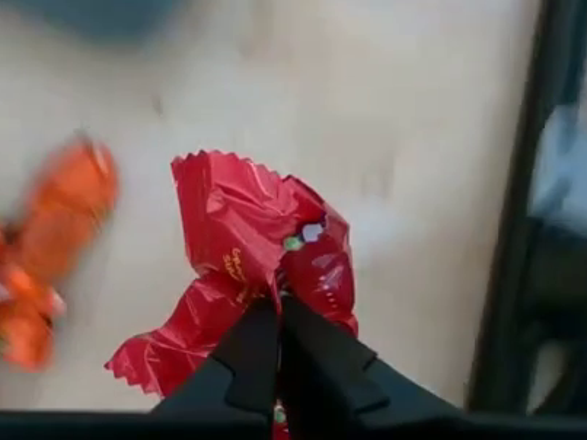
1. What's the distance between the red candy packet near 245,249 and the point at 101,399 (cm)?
Somewhere around 13.9 cm.
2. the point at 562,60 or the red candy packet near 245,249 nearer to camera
The nearer one is the red candy packet near 245,249.
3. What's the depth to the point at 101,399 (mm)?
The camera is 196 mm from the point at 101,399.
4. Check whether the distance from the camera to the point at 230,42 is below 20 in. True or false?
True
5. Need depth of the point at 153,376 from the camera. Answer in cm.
Maybe 10.8 cm.
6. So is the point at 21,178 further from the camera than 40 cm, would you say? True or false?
False
